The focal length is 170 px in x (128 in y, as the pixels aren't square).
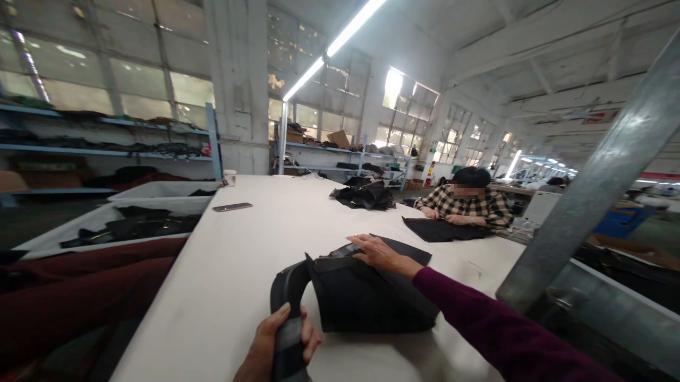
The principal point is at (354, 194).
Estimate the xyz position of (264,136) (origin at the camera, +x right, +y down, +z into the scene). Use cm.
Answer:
(-192.2, -163.6, 351.5)

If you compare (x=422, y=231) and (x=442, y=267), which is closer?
(x=442, y=267)

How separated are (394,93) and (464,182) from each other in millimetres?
4985

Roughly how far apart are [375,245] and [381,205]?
2.540 ft

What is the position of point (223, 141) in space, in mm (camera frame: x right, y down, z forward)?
(-2557, -1365, 3206)

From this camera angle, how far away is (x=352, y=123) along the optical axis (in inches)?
175.27

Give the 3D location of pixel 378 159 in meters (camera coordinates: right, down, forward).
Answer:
(0.753, -1.471, 5.302)

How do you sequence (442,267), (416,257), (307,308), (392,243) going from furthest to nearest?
(392,243) → (416,257) → (442,267) → (307,308)

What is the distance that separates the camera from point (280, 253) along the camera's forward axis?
540mm

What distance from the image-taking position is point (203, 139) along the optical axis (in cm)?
338.6

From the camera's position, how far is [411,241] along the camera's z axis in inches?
27.83

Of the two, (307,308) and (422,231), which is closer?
(307,308)

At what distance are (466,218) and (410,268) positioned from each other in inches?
33.69

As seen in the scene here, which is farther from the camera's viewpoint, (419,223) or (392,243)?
(419,223)

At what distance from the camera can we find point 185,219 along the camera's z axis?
120.3cm

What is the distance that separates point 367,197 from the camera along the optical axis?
110.4 centimetres

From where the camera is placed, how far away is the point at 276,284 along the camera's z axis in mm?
271

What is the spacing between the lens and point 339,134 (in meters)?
3.70

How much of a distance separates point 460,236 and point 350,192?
71.1 centimetres

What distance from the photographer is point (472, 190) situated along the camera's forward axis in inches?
38.26

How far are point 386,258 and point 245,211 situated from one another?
0.87 meters

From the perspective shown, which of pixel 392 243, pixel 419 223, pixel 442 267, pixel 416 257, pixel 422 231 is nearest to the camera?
pixel 442 267

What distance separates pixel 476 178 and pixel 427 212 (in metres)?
0.38
